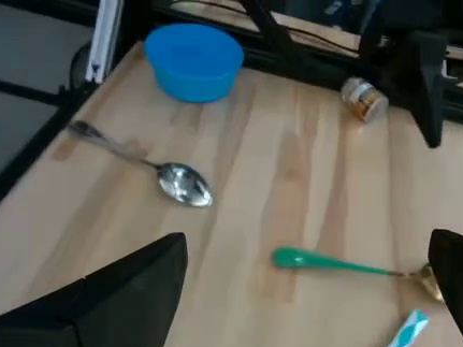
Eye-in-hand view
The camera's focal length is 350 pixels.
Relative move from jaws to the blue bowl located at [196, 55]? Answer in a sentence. For the tool tip to get to the blue bowl, move it 12.9 cm left, 6.3 cm up and 40.3 cm forward.
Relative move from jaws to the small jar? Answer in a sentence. For the tool tip to get to the small jar, move it 9.5 cm right, 0.6 cm up and 37.6 cm forward.
